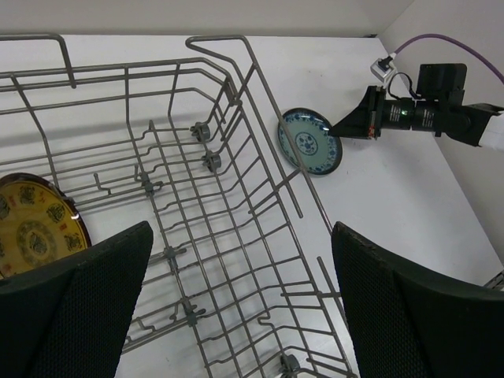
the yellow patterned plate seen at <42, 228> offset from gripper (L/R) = 22.3 cm left
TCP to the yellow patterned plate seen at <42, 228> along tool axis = 9.7 cm
